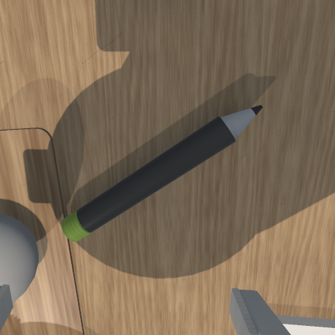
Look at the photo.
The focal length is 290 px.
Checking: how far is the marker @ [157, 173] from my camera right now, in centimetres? 16.2
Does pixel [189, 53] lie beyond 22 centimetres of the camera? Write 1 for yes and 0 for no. 0
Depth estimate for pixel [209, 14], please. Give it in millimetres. 153
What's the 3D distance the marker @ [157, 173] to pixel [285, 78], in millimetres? 85
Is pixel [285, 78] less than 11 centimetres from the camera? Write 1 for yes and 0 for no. 0
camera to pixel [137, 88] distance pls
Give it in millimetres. 163
